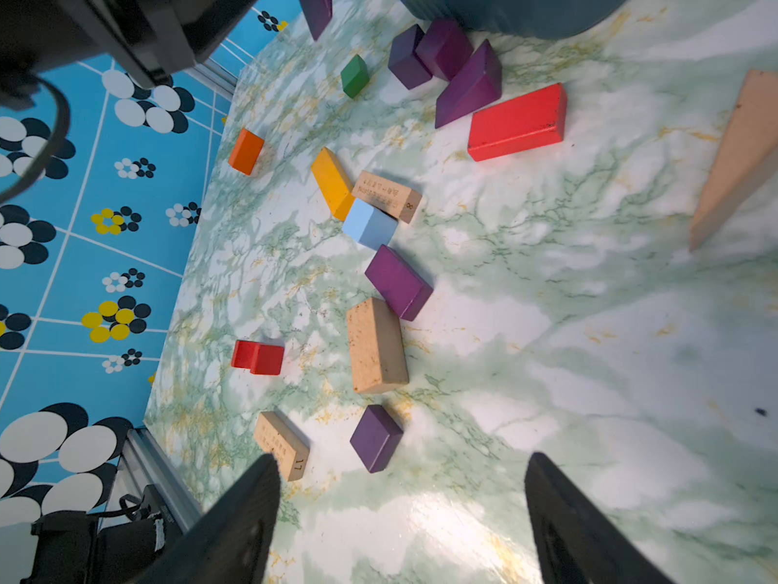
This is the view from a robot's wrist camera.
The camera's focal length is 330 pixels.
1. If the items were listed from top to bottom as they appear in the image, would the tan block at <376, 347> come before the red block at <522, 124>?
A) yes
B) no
B)
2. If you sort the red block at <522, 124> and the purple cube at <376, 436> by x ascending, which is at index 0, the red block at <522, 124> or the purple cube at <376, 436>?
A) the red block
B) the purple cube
B)
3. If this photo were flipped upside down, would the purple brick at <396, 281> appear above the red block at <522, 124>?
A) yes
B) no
A)
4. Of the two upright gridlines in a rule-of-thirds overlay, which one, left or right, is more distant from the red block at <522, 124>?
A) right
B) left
B)
